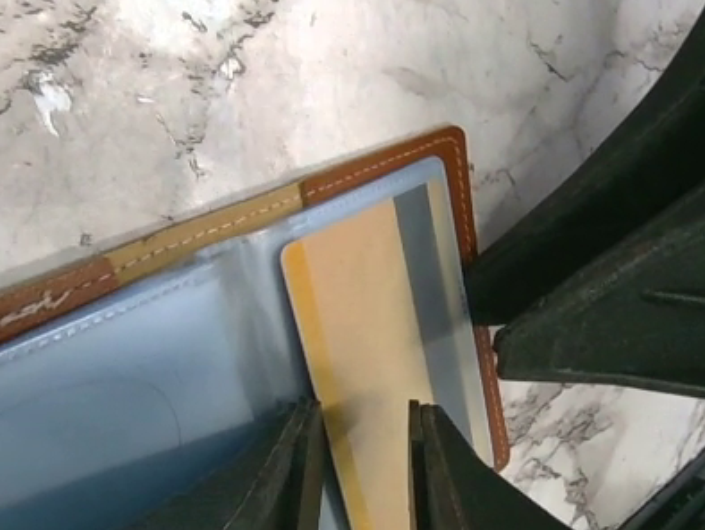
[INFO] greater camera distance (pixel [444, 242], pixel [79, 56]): pixel [444, 242]
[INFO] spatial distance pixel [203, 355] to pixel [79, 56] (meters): 0.053
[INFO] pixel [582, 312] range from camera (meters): 0.154
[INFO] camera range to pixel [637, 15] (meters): 0.256
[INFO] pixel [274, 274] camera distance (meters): 0.139
